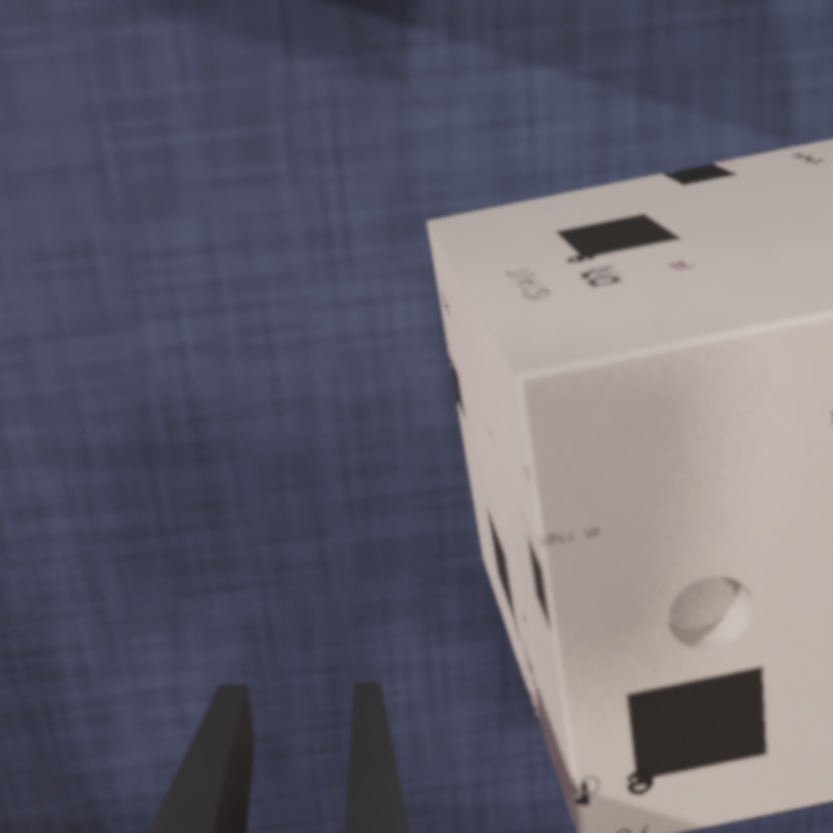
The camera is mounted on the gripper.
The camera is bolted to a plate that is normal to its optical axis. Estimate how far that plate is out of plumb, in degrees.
67°

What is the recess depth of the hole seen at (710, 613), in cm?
0.4 centimeters

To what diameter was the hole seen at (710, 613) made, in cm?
0.8 centimeters

